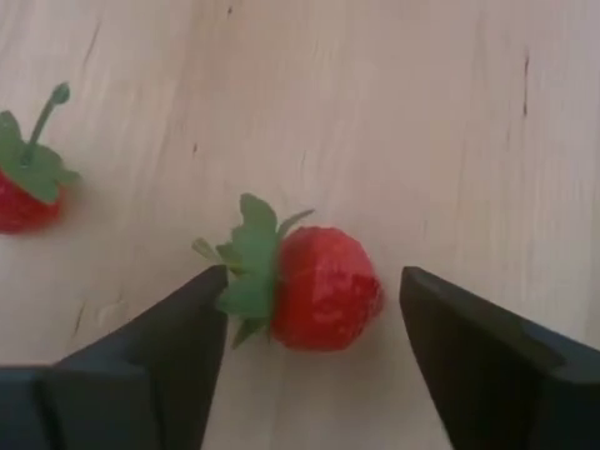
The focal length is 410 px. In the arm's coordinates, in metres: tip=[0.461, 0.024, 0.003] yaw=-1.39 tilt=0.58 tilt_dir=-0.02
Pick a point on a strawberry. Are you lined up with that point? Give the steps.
Strawberry: at (310, 286)
Spot straight below the gripper: (309, 292)
Offset right in the image ≈ -0.003 m
Offset up in the image ≈ 0.002 m
Image right, in the arm's axes = (cos(yaw), sin(yaw)) = (cos(-1.39), sin(-1.39)) = (0.180, -0.984)
Image up, in the arm's axes = (-sin(yaw), cos(yaw)) = (0.984, 0.180)
Move = offset right × image right + offset up × image up = -0.003 × (0.180, -0.984) + 0.002 × (0.984, 0.180) = (0.001, 0.003) m
New position = tip + move = (0.461, 0.024) + (0.001, 0.003) = (0.462, 0.027) m
Length of the move = √(0.001² + 0.003²) = 0.003 m
Lined up (within 0.02 m)? 0.003 < 0.02, so yes
